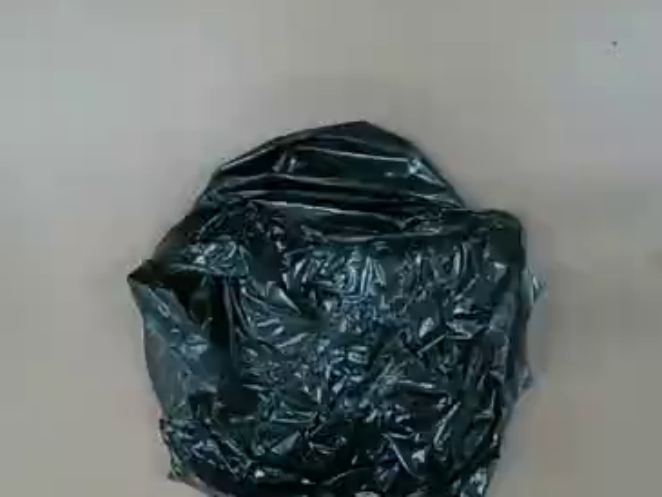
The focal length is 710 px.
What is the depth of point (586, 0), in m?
0.558
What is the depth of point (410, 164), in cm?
55.3
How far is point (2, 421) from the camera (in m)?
0.651
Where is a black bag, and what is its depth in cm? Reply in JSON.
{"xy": [338, 312], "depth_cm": 60.8}
